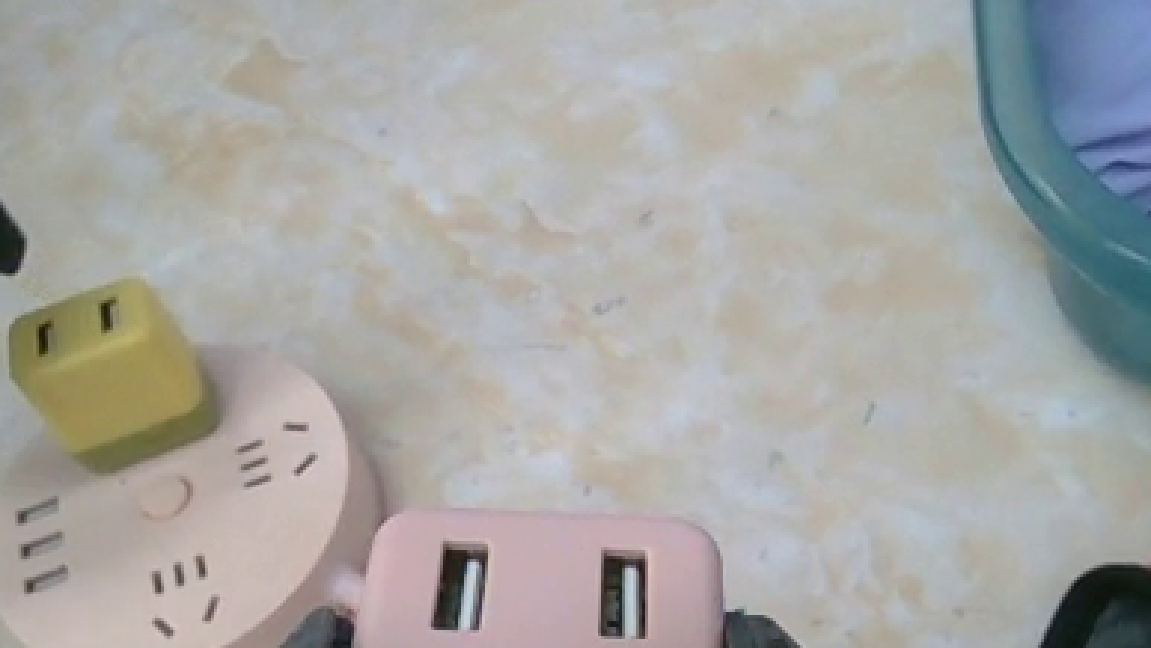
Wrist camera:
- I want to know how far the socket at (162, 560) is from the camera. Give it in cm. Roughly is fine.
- 35 cm
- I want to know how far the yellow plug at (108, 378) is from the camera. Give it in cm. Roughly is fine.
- 34 cm
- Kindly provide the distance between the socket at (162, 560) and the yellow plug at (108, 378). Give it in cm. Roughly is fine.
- 5 cm
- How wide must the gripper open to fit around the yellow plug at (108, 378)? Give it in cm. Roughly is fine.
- 4 cm
